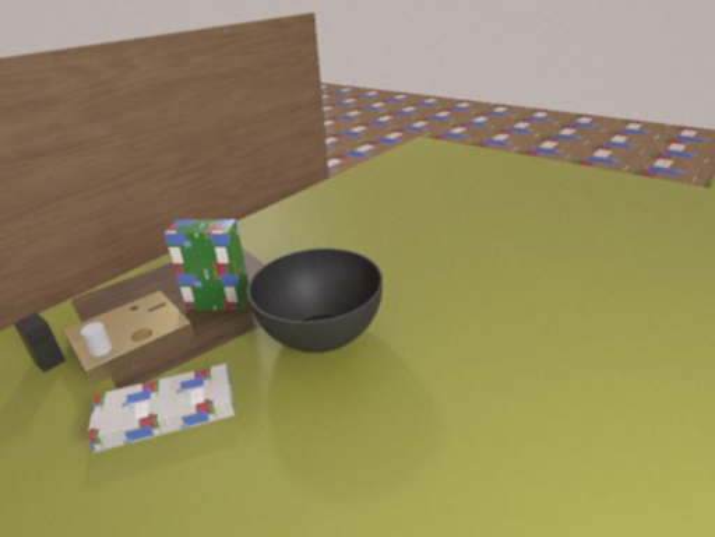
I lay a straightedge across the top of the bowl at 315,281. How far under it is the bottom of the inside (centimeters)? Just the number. 7.3
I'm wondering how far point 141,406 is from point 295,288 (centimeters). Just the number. 22.5
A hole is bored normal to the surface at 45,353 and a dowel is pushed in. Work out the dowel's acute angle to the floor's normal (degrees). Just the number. 90
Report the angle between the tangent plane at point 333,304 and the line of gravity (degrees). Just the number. 47
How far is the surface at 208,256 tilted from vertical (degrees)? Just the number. 0
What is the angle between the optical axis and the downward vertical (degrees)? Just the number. 58
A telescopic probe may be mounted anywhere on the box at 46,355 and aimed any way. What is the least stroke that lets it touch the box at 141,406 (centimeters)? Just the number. 10.9
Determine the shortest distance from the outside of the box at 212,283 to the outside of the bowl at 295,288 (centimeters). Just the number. 4.3
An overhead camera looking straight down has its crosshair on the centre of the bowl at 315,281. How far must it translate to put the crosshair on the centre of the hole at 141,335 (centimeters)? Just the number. 21.1
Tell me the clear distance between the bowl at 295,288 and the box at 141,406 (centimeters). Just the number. 5.3
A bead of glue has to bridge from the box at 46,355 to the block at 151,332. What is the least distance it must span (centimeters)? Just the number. 1.1
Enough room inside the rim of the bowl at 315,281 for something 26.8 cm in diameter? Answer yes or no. No.
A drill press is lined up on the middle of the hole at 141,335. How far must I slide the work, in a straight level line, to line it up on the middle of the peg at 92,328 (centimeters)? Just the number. 4.5
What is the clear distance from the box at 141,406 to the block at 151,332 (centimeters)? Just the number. 4.3
